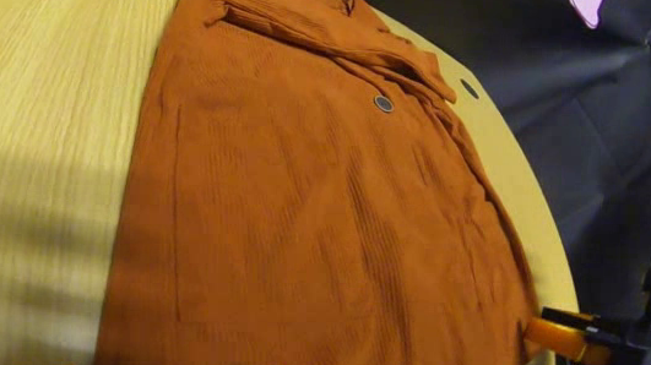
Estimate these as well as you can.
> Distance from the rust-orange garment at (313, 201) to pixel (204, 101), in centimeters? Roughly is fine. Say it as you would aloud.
ten centimetres
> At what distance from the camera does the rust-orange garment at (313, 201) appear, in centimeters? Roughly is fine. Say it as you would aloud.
twenty-five centimetres
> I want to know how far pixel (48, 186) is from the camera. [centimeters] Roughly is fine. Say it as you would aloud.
fourteen centimetres
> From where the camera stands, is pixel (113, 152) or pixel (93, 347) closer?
pixel (93, 347)
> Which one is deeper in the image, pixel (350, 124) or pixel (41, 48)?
pixel (350, 124)
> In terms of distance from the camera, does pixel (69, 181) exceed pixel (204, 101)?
no
